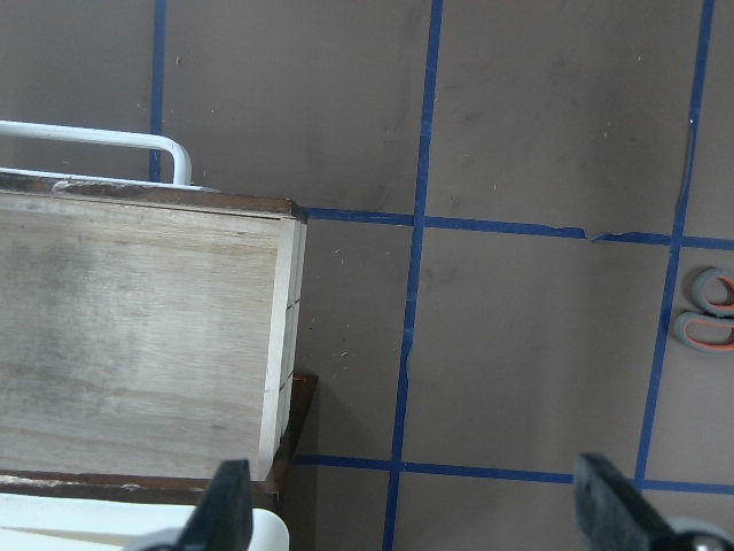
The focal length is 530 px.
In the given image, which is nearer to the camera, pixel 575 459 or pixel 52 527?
pixel 52 527

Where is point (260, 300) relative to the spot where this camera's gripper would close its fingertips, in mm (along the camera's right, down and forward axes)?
(-88, -42, 216)

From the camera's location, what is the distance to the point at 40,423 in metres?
0.382

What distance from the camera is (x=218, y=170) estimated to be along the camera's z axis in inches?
19.13

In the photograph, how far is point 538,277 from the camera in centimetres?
49.7

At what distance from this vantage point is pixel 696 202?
487 mm

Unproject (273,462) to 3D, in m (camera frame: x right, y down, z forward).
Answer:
(-0.060, 0.117, 0.339)

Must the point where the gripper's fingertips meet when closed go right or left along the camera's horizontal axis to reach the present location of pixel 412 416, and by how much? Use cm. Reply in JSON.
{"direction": "right", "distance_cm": 3.0}

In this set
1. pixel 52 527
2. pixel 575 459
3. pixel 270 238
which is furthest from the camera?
pixel 575 459

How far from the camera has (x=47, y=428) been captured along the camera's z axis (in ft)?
1.253

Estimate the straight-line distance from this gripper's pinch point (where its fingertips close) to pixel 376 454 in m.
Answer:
0.377

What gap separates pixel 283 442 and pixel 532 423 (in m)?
0.266

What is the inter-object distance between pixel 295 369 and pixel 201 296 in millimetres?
159

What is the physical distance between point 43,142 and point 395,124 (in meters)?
0.321

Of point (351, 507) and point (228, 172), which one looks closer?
point (228, 172)

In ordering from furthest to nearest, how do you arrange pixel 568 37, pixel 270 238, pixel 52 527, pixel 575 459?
pixel 575 459
pixel 568 37
pixel 270 238
pixel 52 527

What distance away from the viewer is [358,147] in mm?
482

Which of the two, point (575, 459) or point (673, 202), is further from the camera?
point (575, 459)

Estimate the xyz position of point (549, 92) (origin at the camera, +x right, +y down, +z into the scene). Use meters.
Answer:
(0.162, -0.165, 0.475)

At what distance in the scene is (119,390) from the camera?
0.380 meters

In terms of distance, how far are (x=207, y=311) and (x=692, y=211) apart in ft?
1.427

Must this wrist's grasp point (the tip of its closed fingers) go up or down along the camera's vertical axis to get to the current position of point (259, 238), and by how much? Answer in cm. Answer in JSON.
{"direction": "up", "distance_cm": 8.5}

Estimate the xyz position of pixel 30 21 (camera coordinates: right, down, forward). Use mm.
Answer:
(-300, -228, 469)

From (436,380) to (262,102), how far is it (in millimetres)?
303

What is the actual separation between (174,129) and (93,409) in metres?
0.251

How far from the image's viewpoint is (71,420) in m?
0.381

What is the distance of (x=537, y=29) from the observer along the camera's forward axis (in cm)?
46.8
